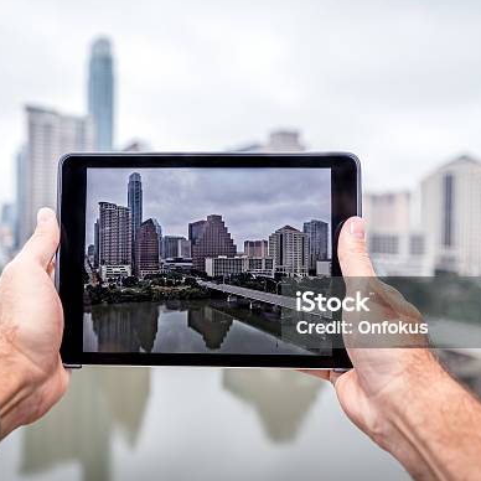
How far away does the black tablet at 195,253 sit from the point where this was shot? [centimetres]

55.2

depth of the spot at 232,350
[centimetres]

55.1

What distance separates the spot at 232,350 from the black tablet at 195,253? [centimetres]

8.2

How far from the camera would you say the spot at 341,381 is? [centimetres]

55.9

